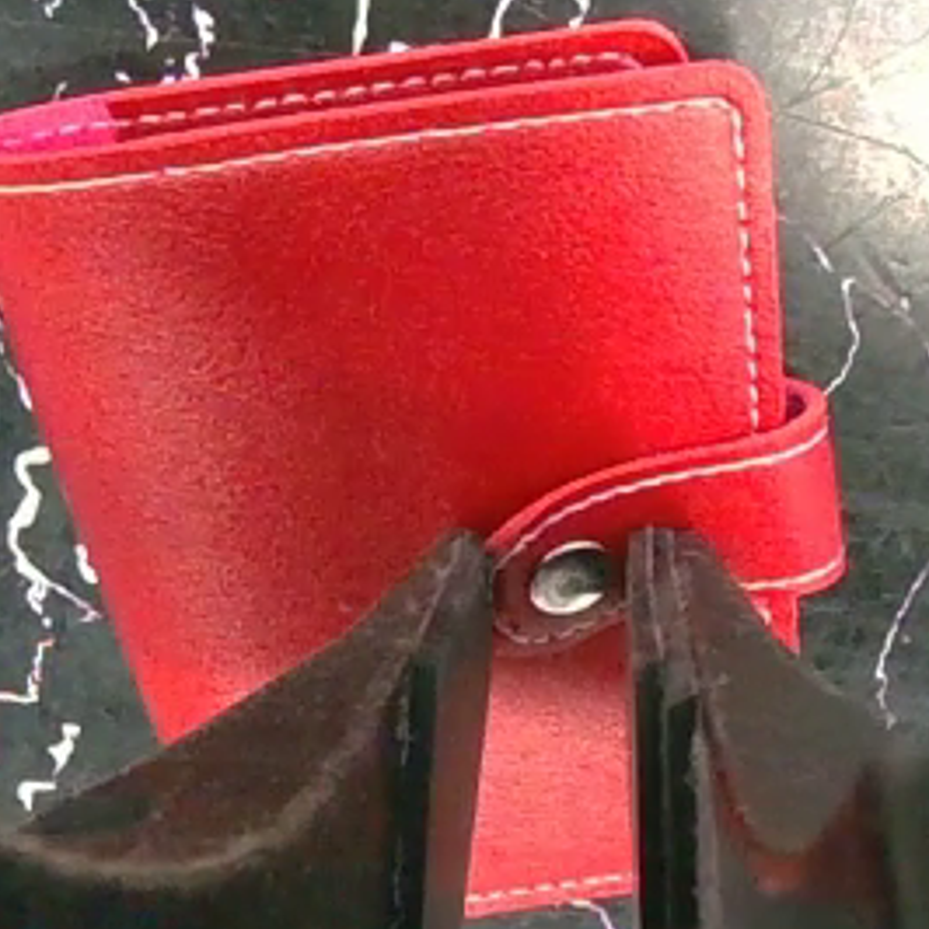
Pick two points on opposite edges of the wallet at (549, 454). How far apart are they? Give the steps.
Physical size ≈ 7.9 cm
Endpoints: (88, 548), (824, 399)
Size in pixels = √((824 − 88)² + (548 − 399)²) = 751 px
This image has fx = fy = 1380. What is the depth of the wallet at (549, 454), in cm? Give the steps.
Distance from the camera = focal length × physical size / size in pixels = 1380 × 7.9 / 751 = 14.5 cm
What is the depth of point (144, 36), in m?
0.136
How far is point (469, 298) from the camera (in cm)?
13.3
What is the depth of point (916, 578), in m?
0.168
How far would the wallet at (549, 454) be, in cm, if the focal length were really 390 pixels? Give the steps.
Distance from the camera = focal length × physical size / size in pixels = 390 × 7.9 / 751 = 4.1 cm
